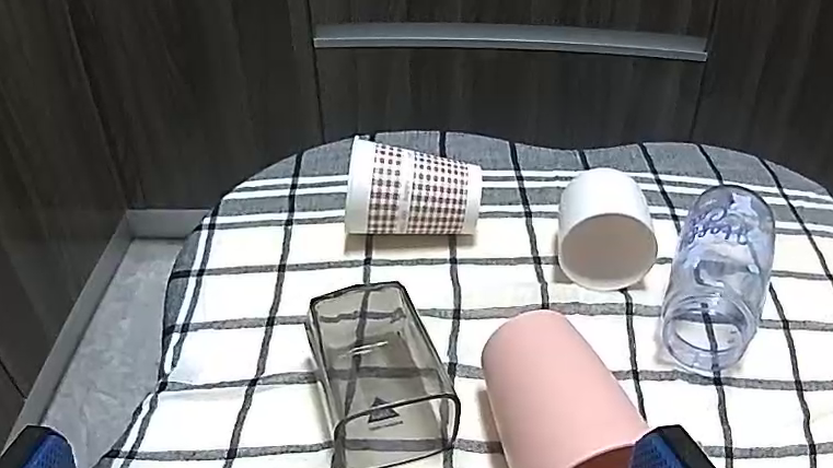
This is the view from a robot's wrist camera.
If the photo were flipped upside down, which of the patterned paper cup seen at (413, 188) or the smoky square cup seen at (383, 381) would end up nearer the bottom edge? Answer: The patterned paper cup
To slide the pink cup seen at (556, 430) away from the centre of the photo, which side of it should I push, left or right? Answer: Left
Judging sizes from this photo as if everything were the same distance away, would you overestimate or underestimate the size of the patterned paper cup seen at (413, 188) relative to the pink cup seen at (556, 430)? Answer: Underestimate
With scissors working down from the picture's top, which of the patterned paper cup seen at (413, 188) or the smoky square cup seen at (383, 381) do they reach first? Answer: The patterned paper cup
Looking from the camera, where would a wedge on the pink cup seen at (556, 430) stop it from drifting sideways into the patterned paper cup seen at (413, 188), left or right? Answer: Left
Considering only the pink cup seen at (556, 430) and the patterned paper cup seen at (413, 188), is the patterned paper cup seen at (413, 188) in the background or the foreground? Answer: The background
